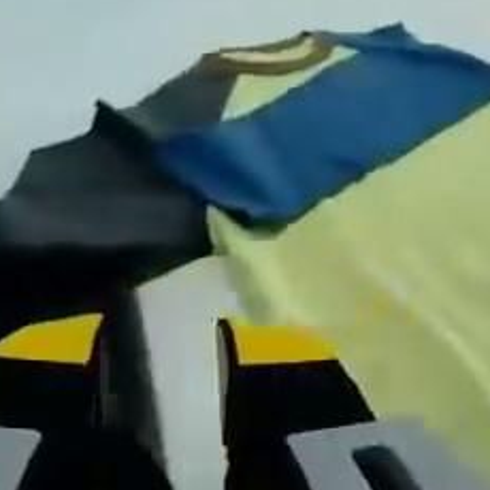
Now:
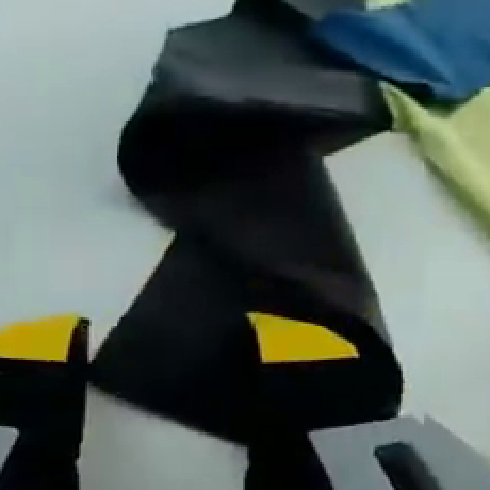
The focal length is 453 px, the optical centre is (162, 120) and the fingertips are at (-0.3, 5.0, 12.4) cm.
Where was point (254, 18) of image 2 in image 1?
[107, 138]
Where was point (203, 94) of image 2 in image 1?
[20, 242]
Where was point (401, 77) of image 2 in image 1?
[226, 202]
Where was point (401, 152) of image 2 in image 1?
[215, 278]
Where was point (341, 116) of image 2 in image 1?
[158, 247]
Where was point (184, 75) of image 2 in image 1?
[13, 217]
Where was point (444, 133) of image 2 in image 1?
[255, 259]
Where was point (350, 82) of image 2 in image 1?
[176, 209]
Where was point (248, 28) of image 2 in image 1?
[100, 150]
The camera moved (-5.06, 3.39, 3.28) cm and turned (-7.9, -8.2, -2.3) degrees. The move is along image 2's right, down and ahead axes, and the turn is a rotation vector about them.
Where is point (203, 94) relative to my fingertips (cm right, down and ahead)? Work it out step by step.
Same point in image 1: (20, 242)
Lens distortion: too large to triangulate
Estimated depth ≈ 16.6 cm
Right of the camera = (x - centre x) * depth / focal length = (203 - 162) * 16.6 / 453 = 1.5 cm
Down from the camera = (y - centre y) * depth / focal length = (94 - 120) * 16.6 / 453 = -1.0 cm
From the fingertips = (right, down, depth) - fingertips = (1.5, -1.0, 16.6) - (-0.3, 5.0, 12.4) = (1.8, -6.0, 4.2) cm
If I closed now, would that point be between the fingertips? no
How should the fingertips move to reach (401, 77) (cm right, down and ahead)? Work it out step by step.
Same point in image 1: (226, 202)
Lens distortion: too large to triangulate
Estimated depth ≈ 19.8 cm
Right of the camera ≈ 11.6 cm
Down from the camera ≈ -2.1 cm
From the fingertips = (right, down, depth) - fingertips = (11.6, -2.1, 19.8) - (-0.3, 5.0, 12.4) = (11.9, -7.1, 7.4) cm
If I closed now, would that point be between the fingertips? no
